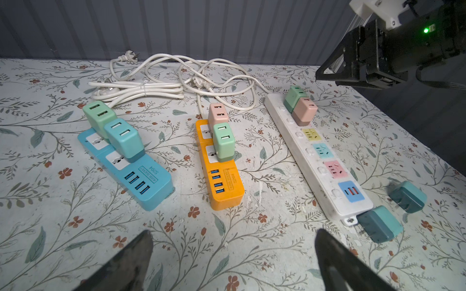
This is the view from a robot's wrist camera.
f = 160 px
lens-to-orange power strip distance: 241 millimeters
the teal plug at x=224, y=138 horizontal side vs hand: Left
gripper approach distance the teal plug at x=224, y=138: 155 millimeters
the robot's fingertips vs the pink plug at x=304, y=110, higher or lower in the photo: Lower
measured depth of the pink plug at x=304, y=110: 338 millimeters
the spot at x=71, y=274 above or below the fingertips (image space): Below
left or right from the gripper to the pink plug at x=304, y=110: Right
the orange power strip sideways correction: Left 9 millimeters
